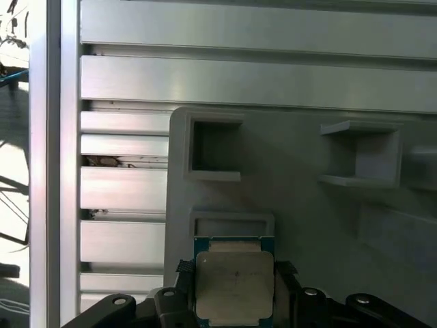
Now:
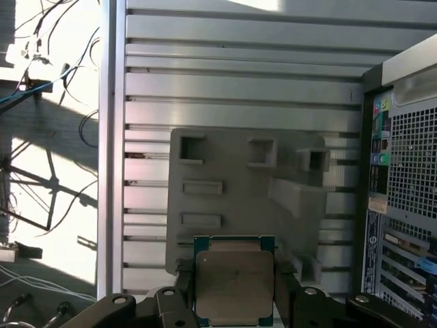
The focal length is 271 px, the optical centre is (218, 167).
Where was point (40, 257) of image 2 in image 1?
[17, 276]
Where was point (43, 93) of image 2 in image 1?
[19, 83]
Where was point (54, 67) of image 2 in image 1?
[32, 51]
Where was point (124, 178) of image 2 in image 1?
[81, 204]
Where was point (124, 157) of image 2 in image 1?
[81, 163]
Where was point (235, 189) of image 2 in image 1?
[297, 227]
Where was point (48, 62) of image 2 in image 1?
[25, 45]
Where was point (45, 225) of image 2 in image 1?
[23, 238]
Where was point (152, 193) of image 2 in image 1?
[136, 233]
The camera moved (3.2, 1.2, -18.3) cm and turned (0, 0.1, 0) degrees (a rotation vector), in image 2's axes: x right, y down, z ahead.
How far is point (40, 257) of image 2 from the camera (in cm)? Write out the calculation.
In image 1: (17, 276)
Lens distortion: small
With the camera's turn undone = (17, 276) rotated by (0, -0.1, 0) degrees = (16, 276)
Parallax in x = 16 - 40 = -24 px
Pixels from centre = 16 - 218 = -202 px
Depth = (focal length * move right - pixels from centre * move ahead) / parallax = (271 * 3.2 - (-202) * (-18.3)) / (-24) = (867.2 - 3696.6) / (-24) = -2829.4 / (-24) = 117.9 cm
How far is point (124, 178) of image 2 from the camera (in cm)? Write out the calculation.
In image 1: (81, 204)
Lens distortion: small
With the camera's turn undone = (81, 204) rotated by (0, -0.1, 0) degrees = (80, 204)
Parallax in x = 80 - 124 = -44 px
Pixels from centre = 80 - 218 = -138 px
Depth = (focal length * move right - pixels from centre * move ahead) / parallax = (271 * 3.2 - (-138) * (-18.3)) / (-44) = (867.2 - 2525.4) / (-44) = -1658.2 / (-44) = 37.7 cm
